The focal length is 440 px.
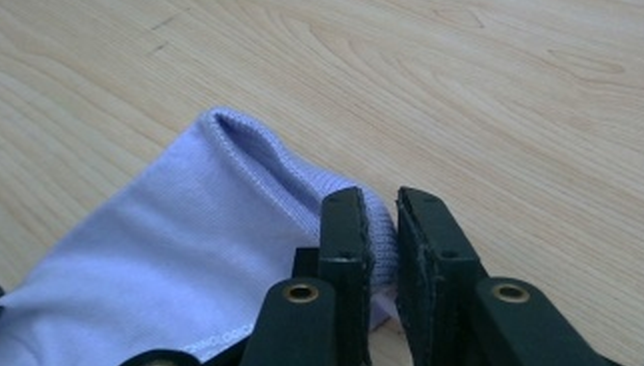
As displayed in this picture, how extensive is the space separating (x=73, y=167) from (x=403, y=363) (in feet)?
0.56

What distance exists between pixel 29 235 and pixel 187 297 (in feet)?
0.35

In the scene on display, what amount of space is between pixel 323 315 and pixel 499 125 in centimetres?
15.8

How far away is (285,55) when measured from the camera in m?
0.24

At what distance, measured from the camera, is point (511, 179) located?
173 mm

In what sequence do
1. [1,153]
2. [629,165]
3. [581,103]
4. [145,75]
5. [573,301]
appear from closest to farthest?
[573,301] < [629,165] < [581,103] < [1,153] < [145,75]

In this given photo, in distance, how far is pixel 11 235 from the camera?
0.18 metres

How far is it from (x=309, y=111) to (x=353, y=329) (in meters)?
0.15

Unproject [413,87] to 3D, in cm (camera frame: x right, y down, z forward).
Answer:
(4.5, -4.7, 21.4)

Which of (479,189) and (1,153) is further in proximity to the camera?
(1,153)

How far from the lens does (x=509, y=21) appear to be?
0.785ft

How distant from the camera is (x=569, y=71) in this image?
20.9 cm

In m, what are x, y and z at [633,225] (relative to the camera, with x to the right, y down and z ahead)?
(0.114, 0.015, 0.153)

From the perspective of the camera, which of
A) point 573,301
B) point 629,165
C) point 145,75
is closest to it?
point 573,301

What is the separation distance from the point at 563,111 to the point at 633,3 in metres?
0.10

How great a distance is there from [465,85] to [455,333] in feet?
0.54

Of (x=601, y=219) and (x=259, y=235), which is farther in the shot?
(x=601, y=219)

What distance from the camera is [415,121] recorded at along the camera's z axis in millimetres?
199

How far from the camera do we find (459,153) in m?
0.18

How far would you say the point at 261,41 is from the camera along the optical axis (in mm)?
253

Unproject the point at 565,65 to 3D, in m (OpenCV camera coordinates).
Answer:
(0.121, -0.059, 0.212)

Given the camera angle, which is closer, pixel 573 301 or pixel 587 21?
pixel 573 301

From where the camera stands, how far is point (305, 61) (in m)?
0.24
